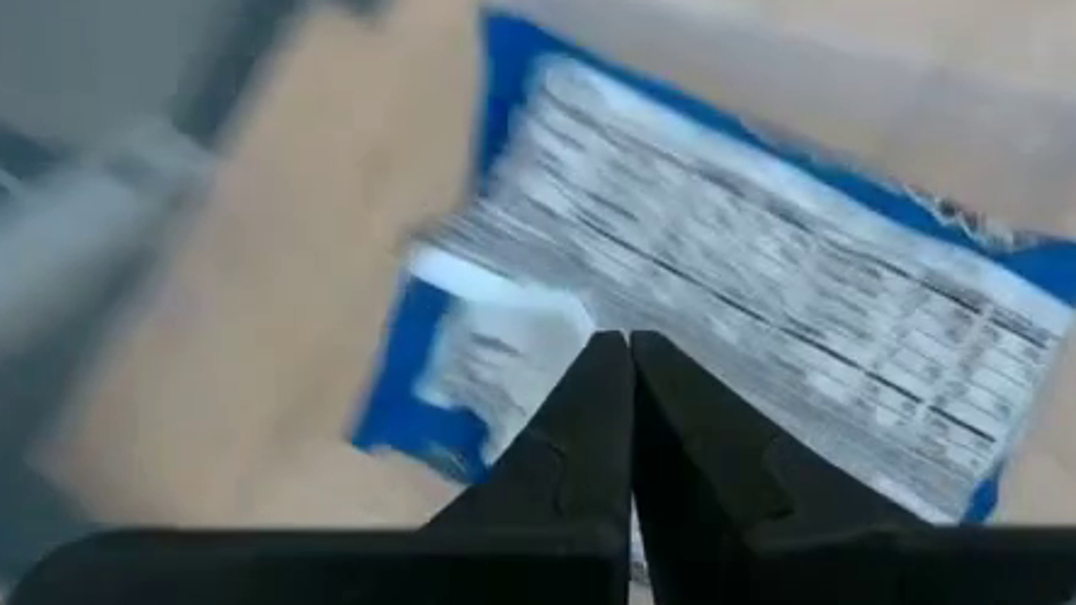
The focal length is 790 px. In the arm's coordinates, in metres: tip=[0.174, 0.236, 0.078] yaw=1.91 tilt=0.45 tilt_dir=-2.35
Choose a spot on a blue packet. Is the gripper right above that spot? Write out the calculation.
Blue packet: pixel (759, 273)
Spot straight below the gripper: (669, 324)
Offset right in the picture ≈ 0.019 m
Offset up in the picture ≈ 0.011 m
Picture right, in the arm's axes = (cos(yaw), sin(yaw)) = (cos(1.91), sin(1.91)) = (-0.333, 0.943)
Picture up, in the arm's axes = (-sin(yaw), cos(yaw)) = (-0.943, -0.333)
Move = offset right · picture right + offset up · picture up = 0.019 · (-0.333, 0.943) + 0.011 · (-0.943, -0.333) = (-0.017, 0.014) m
Target = tip + move = (0.174, 0.236) + (-0.017, 0.014) = (0.157, 0.250) m
Distance to move = √((-0.017)² + 0.014²) = 0.022 m
Lined up (within 0.02 m)? 0.022 ≥ 0.02, so no
